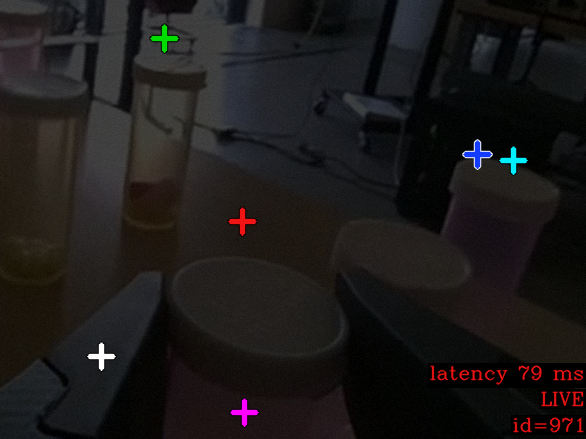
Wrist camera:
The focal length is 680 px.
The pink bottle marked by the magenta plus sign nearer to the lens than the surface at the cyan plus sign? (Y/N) Y
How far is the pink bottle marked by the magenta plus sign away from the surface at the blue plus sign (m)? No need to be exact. 2.65 metres or so.
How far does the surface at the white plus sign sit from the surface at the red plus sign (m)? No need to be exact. 0.20 metres
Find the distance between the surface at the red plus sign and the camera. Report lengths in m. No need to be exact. Somewhere near 0.28 metres.
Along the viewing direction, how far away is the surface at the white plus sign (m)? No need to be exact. Maybe 0.07 metres.
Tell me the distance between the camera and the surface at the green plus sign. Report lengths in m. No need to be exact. The depth is 4.39 metres.
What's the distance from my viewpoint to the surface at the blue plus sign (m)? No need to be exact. 2.64 metres.
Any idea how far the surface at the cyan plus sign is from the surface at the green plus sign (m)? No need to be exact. 2.62 metres or so.
